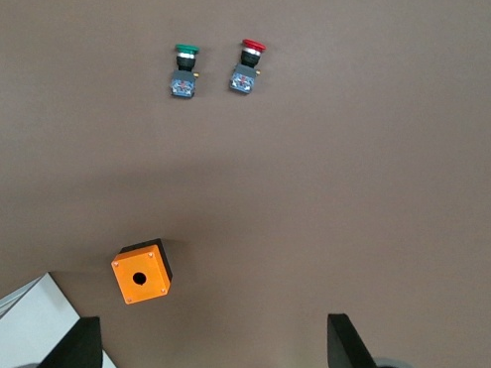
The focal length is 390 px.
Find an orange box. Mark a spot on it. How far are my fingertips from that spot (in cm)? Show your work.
Where the fingertips would meet: pixel (215, 321), depth ≈ 16.4 cm
Orange box: pixel (142, 270), depth ≈ 62.2 cm
Ahead = object depth − fingertip depth = 62.2 − 16.4 = 45.8 cm
Right of the fingertips ≈ -14.8 cm
Down from the fingertips ≈ 8.3 cm
Distance = √(ahead² + right² + down²) = √(45.8² + (-14.8)² + 8.3²) = 48.8 cm
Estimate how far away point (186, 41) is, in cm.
60.6
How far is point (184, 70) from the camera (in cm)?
59.3
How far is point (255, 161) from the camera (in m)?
0.65
